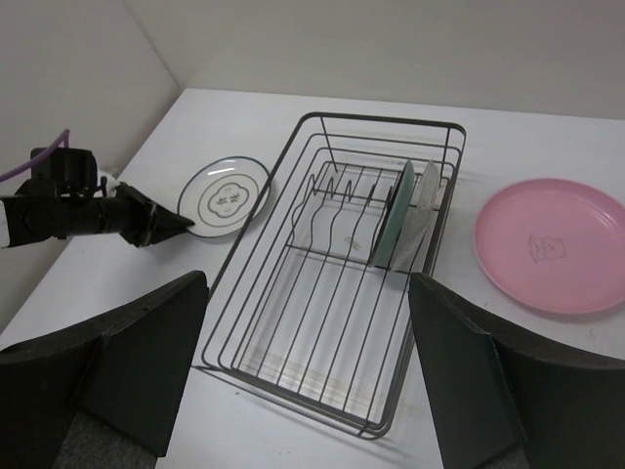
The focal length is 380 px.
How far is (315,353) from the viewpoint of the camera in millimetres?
511

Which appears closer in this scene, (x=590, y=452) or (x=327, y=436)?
(x=590, y=452)

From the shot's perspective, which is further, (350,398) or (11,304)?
(11,304)

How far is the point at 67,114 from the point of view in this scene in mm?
718

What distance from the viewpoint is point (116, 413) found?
0.278 feet

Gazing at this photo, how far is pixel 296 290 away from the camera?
0.57 meters

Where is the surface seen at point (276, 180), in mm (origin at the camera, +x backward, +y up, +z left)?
(-696, 93, 80)

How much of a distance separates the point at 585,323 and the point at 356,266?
29.2 centimetres

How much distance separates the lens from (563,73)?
0.56m

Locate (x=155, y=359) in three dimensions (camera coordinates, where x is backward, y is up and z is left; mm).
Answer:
(-104, -35, 45)

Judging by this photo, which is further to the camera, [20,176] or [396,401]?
[20,176]

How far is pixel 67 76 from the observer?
0.70m

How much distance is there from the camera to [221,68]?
0.82 m

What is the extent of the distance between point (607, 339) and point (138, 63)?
0.96 meters

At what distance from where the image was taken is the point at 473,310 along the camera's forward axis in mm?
102

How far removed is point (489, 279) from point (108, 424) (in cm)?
50.6

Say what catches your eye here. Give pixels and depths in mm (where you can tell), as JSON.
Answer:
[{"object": "pink plate", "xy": [552, 244], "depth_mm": 510}, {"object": "rack", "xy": [381, 120]}, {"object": "clear glass plate", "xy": [425, 205]}]

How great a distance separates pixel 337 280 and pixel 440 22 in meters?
0.41
